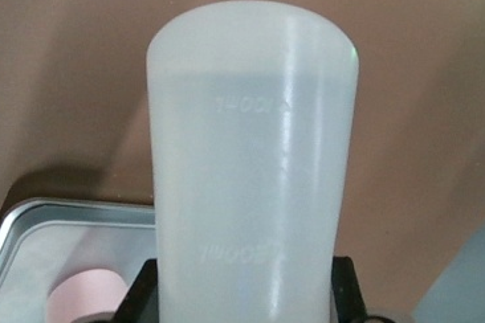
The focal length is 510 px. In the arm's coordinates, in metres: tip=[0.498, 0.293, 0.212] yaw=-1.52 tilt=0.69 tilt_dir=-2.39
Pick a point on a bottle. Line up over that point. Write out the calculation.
Bottle: pixel (251, 78)
Where the gripper would land: (249, 279)
Error right in the picture ≈ 0.012 m
Error up in the picture ≈ 0.064 m
Picture right, in the arm's axes = (cos(yaw), sin(yaw)) = (cos(-1.52), sin(-1.52)) = (0.051, -0.999)
Picture up, in the arm's axes = (-sin(yaw), cos(yaw)) = (0.999, 0.051)
Move = error right × picture right + error up × picture up = 0.012 × (0.051, -0.999) + 0.064 × (0.999, 0.051) = (0.065, -0.009) m
Goal = tip + move = (0.498, 0.293) + (0.065, -0.009) = (0.563, 0.284) m
Length of the move = √(0.065² + (-0.009)²) = 0.066 m
Already lined up (within 0.02 m)? 0.066 ≥ 0.02, so no
